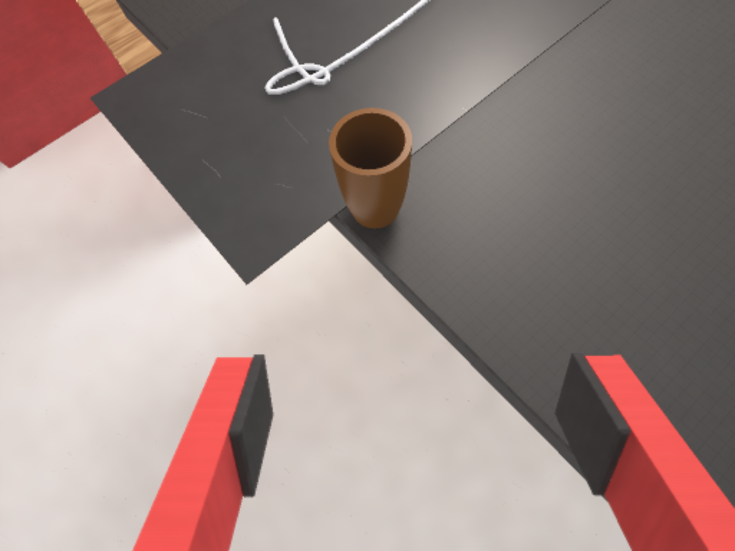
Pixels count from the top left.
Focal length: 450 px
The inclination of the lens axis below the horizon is 67 deg.
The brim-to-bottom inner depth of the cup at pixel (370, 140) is 8.1 centimetres.
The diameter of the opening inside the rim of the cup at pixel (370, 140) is 4.8 centimetres.
